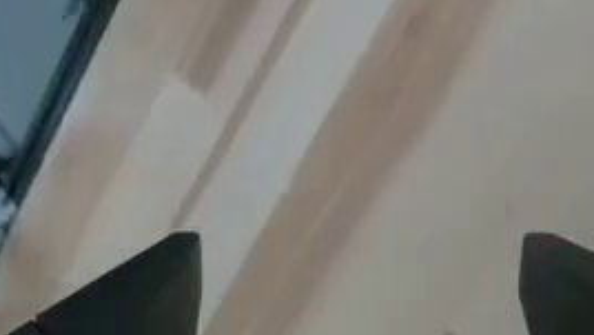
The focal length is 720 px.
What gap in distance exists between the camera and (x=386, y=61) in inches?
11.60

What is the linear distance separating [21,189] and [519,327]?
28.2 cm

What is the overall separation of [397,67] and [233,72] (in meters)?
0.082

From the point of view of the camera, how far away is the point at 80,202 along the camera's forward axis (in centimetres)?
38.1

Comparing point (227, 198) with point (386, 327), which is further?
point (227, 198)

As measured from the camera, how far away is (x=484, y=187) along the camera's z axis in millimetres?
271

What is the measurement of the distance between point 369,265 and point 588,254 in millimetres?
199

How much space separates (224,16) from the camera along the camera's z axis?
339mm

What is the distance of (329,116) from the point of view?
0.307 m

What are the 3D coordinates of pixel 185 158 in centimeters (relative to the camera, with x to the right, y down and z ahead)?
(-5.4, -0.5, 34.6)

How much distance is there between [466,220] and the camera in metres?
0.274

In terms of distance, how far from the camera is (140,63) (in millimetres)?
365

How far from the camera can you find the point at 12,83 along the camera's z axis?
168.9cm

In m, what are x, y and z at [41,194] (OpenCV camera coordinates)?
(-0.142, 0.014, 0.398)

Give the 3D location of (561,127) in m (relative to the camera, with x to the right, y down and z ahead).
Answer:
(0.095, -0.015, 0.258)

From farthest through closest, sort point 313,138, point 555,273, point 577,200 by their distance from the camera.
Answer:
point 313,138
point 577,200
point 555,273

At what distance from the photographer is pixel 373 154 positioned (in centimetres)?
29.5

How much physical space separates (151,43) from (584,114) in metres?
0.210

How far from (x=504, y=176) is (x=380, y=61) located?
69 mm

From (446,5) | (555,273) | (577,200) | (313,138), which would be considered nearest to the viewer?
(555,273)

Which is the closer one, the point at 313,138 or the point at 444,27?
the point at 444,27

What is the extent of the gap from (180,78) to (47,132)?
3.83 inches

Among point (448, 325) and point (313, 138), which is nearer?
point (448, 325)
